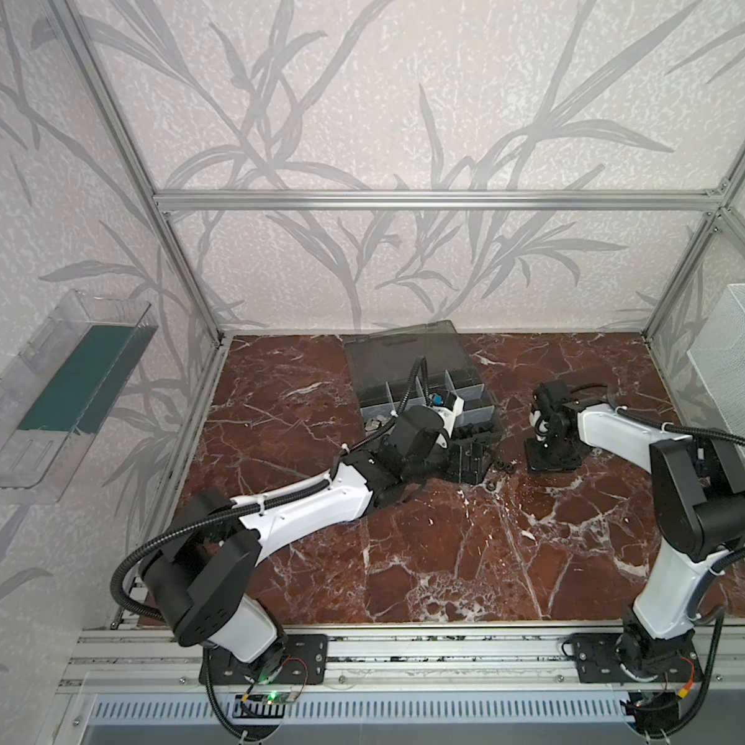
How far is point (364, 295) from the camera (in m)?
1.193
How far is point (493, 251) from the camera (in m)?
1.096
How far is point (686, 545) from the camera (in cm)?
50.7
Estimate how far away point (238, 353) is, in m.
1.206
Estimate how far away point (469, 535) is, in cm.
89.0
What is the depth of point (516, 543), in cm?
88.0
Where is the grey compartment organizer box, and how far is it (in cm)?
(380, 385), 105.5 cm
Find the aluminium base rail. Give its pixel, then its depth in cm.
(738, 656), 76.8 cm
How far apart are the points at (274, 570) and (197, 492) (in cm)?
24.9
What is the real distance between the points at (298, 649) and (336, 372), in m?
0.607
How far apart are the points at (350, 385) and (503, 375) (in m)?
0.383
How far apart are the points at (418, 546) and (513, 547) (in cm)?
18.2
